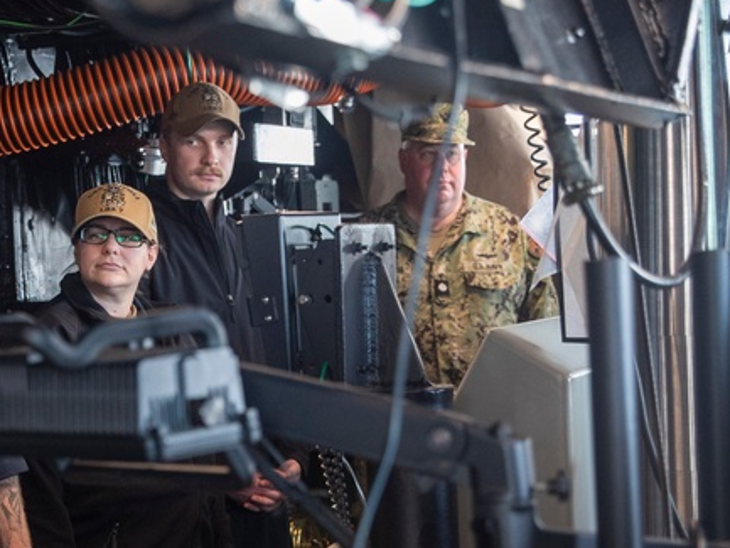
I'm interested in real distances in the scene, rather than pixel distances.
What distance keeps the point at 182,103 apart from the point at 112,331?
3.38 m

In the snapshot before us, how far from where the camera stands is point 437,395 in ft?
8.44

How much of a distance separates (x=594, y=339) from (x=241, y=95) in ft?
13.8

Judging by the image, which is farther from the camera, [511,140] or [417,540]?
[511,140]

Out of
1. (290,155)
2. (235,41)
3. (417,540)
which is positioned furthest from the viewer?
(290,155)

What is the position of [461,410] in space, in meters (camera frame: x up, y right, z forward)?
(-0.19, 0.13, 2.10)

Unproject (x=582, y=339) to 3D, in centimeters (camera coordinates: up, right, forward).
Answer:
(-9, 30, 210)

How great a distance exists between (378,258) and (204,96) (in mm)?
1019

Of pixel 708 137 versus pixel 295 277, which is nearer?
pixel 708 137

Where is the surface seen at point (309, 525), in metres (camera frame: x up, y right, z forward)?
(-0.59, -0.13, 3.57)

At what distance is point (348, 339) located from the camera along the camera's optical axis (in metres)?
3.69

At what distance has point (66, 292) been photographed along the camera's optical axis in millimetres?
3891

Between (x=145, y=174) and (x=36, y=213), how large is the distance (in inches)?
16.9

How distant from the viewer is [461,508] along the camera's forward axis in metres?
2.22

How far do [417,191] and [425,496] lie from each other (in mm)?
2894

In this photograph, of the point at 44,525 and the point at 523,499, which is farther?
the point at 44,525

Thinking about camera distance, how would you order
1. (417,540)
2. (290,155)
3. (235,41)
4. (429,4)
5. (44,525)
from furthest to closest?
(290,155) → (44,525) → (417,540) → (429,4) → (235,41)

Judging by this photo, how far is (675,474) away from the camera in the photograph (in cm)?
239

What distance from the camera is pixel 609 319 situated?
130cm

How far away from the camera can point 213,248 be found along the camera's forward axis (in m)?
4.60

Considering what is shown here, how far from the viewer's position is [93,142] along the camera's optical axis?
5.63 metres

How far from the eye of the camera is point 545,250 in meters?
4.88

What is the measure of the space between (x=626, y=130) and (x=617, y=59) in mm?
947
